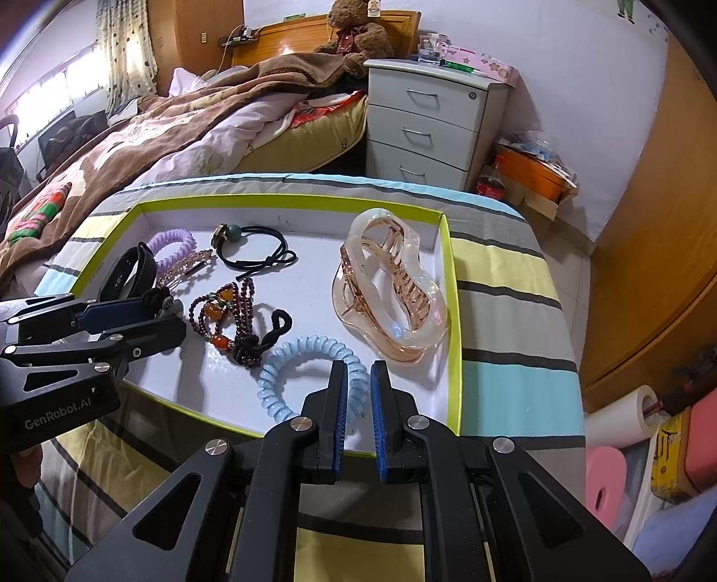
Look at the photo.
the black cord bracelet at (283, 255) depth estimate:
189 millimeters
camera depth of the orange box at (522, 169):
798 millimeters
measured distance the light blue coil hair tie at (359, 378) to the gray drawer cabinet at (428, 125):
851 millimeters
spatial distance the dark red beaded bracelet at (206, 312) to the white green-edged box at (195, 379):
42 millimeters
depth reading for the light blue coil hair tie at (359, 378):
137 millimeters
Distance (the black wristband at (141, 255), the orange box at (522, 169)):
1100 millimeters
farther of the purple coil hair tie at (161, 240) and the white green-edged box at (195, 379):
the purple coil hair tie
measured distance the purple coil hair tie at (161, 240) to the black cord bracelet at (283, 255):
125 millimeters
